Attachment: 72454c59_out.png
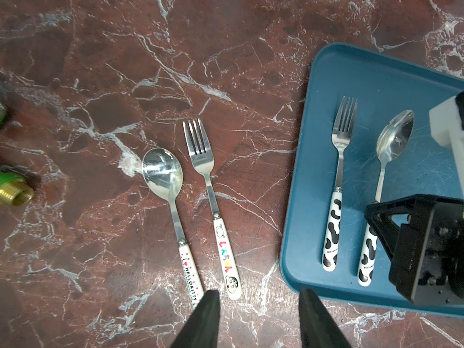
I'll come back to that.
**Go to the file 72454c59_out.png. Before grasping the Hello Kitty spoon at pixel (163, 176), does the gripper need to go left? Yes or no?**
yes

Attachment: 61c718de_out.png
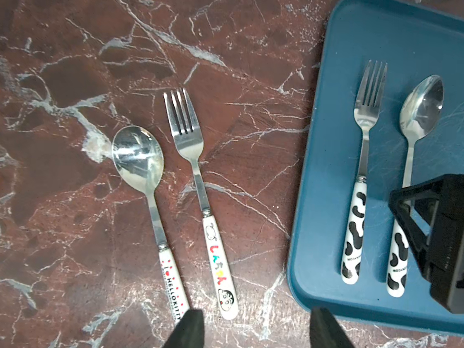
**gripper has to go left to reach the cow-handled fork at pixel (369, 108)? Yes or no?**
no

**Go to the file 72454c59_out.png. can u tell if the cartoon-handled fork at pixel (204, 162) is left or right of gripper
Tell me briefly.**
Looks like left.

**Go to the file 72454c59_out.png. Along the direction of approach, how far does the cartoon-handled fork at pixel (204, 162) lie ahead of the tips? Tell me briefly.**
Around 15.3 cm to go.

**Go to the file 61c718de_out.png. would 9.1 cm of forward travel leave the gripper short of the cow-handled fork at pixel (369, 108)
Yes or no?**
yes

